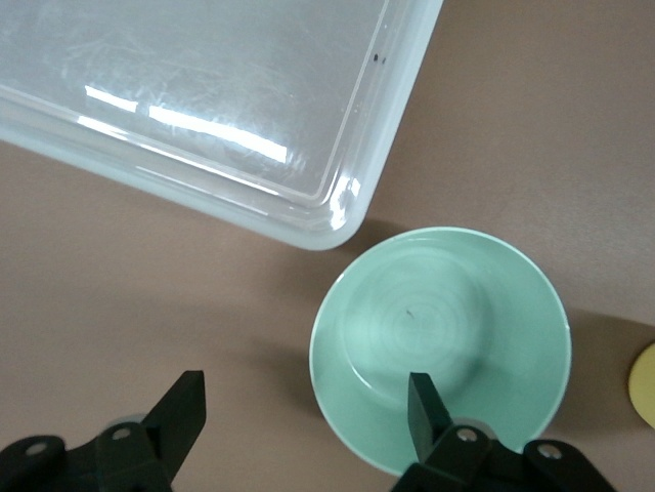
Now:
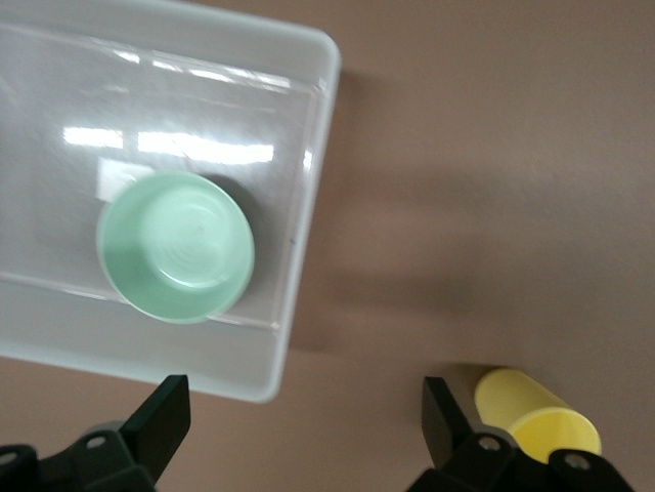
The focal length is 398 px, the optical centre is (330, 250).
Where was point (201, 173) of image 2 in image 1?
out of view
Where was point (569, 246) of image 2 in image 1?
out of view
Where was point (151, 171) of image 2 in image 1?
out of view
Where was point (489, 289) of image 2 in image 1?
out of view
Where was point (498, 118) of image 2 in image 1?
out of view
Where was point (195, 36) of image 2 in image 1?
out of view
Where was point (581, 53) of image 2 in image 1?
out of view
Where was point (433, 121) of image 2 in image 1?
out of view
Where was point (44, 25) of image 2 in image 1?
out of view
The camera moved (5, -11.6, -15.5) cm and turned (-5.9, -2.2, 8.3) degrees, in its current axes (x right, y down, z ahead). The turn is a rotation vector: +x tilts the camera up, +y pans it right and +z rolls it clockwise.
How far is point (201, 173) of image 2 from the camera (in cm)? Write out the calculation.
In image 1: out of view, so can't triangulate
Depth ≈ 34.0 cm
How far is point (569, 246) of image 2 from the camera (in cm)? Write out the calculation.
In image 1: out of view, so can't triangulate
Depth ≈ 35.5 cm
